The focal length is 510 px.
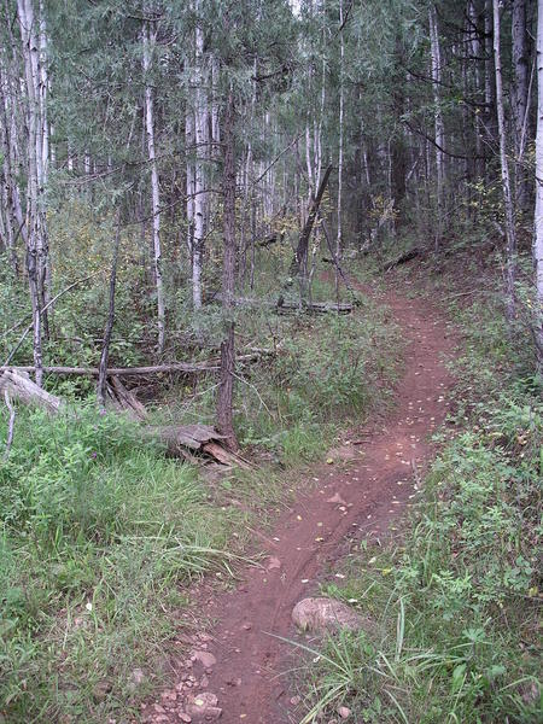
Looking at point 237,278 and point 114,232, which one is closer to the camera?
point 114,232

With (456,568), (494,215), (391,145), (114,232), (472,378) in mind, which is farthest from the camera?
(391,145)

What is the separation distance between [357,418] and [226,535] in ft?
10.9

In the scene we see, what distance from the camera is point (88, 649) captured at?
3.18 m

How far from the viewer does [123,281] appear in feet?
34.4

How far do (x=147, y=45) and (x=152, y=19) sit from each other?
1.52ft

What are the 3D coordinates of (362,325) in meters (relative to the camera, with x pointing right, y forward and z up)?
(1.79, 10.09, 0.72)

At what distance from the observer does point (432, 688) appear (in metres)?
2.89

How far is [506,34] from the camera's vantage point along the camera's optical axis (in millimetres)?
16797

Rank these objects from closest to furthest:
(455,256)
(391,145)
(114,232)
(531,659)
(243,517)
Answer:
(531,659) → (243,517) → (114,232) → (455,256) → (391,145)

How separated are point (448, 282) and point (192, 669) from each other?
13.3 meters

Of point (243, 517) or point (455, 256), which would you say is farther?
point (455, 256)

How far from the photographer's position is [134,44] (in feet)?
20.6

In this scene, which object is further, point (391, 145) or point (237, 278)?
point (391, 145)

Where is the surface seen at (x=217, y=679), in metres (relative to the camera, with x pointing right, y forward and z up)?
(-0.34, 3.24, -2.01)

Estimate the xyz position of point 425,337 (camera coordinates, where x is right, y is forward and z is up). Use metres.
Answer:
(3.34, 11.17, 0.54)

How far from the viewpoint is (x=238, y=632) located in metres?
3.64

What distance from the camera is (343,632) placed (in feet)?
10.8

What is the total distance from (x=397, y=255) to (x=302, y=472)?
16419mm

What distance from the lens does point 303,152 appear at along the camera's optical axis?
927 inches

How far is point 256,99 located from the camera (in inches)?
232

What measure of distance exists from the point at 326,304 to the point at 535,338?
6114 millimetres

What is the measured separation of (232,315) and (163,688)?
11.7ft
